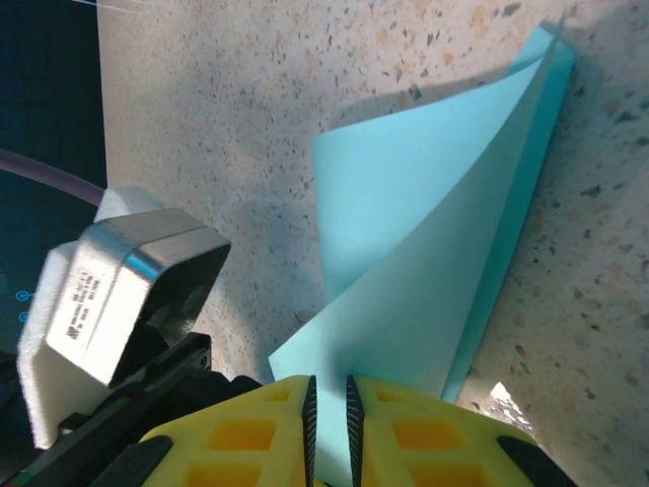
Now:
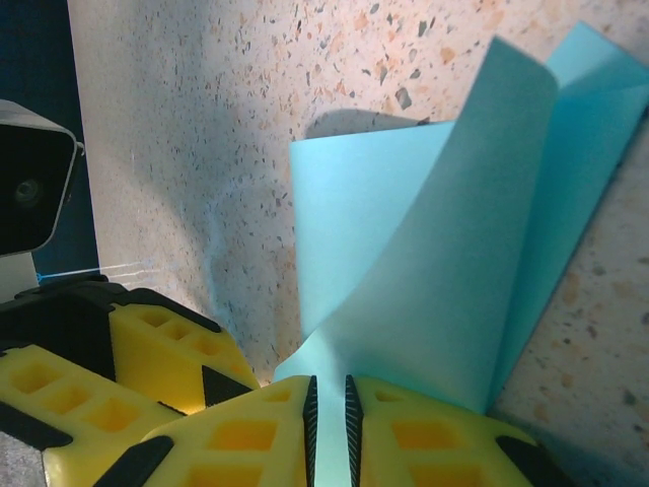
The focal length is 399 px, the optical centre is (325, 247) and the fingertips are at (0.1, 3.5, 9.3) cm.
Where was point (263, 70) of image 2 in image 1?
[296, 76]
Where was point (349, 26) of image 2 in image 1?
[372, 39]
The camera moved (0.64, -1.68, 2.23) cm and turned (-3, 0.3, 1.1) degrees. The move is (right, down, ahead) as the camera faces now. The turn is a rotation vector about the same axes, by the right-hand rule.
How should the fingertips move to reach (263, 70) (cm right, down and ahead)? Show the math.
Match in image 1: (296, 76)
Lens distortion: small
Without the rotation = (296, 76) rotated by (3, -0.3, -1.1) degrees = (290, 51)
Parallax in x = 290 - 263 = 27 px
Pixels from centre = 290 - 325 = -35 px
Depth = (focal length * move right - pixels from centre * move ahead) / parallax = (399 * 0.64 - (-35) * 2.23) / 27 = (255.36 - (-78.05)) / 27 = 333.41 / 27 = 12.3 cm
Right of the camera = (x - centre x) * depth / focal length = (263 - 325) * 12.3 / 399 = -1.9 cm
Down from the camera = (y - centre y) * depth / focal length = (70 - 247) * 12.3 / 399 = -5.5 cm
Offset = (right, down, depth) - fingertips = (-1.9, -5.5, 12.3) - (0.1, 3.5, 9.3) = (-2.0, -9.0, 3.0) cm
Would closing now pinch that exact spot? no
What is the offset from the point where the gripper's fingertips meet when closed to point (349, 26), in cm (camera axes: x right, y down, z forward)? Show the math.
Match in image 1: (372, 39)
Lens distortion: small
Without the rotation = (372, 39) rotated by (3, -0.3, -1.1) degrees = (367, 11)
Parallax in x = 367 - 349 = 18 px
Pixels from centre = 367 - 325 = 42 px
Depth = (focal length * move right - pixels from centre * move ahead) / parallax = (399 * 0.64 - 42 * 2.23) / 18 = (255.36 - 93.66) / 18 = 161.7 / 18 = 9.0 cm
Right of the camera = (x - centre x) * depth / focal length = (349 - 325) * 9.0 / 399 = 0.5 cm
Down from the camera = (y - centre y) * depth / focal length = (26 - 247) * 9.0 / 399 = -5.0 cm
Offset = (right, down, depth) - fingertips = (0.5, -5.0, 9.0) - (0.1, 3.5, 9.3) = (0.4, -8.5, -0.3) cm
Would closing now pinch that exact spot? no
